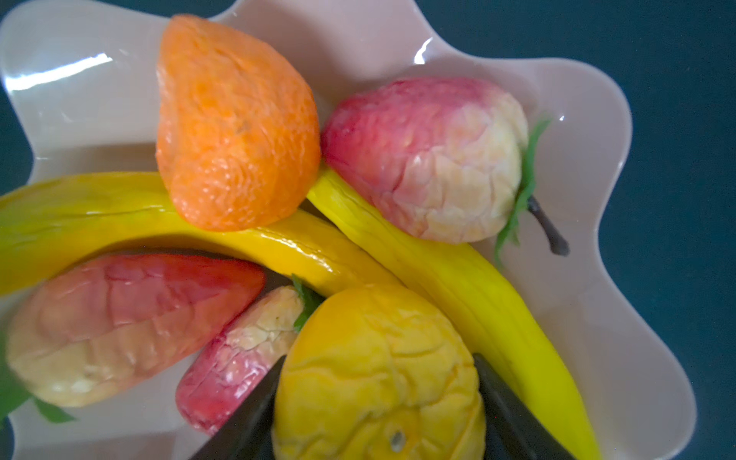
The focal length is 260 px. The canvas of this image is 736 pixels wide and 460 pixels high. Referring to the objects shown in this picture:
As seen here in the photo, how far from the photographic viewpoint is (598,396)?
92 millimetres

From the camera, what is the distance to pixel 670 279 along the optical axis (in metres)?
0.142

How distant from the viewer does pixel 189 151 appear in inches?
2.80

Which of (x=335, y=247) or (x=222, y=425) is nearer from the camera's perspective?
(x=222, y=425)

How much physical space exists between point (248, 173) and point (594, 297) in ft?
0.409

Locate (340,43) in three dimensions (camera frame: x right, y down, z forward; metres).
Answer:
(-0.013, -0.061, 0.094)

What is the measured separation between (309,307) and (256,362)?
0.087 ft

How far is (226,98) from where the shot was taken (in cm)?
7.0

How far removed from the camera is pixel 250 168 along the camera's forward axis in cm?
7.4

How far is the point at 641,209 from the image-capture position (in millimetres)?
140

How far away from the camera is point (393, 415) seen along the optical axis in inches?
2.57

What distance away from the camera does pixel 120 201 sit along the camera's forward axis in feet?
0.290

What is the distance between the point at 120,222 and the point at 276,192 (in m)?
0.058

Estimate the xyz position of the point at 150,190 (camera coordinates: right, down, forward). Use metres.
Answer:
(-0.081, -0.011, 0.092)

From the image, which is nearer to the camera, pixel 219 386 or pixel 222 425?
pixel 222 425

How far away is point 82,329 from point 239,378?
5.0 centimetres

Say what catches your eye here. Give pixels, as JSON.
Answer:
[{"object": "yellow-orange fruit", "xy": [374, 319]}]

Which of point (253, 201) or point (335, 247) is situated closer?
point (253, 201)
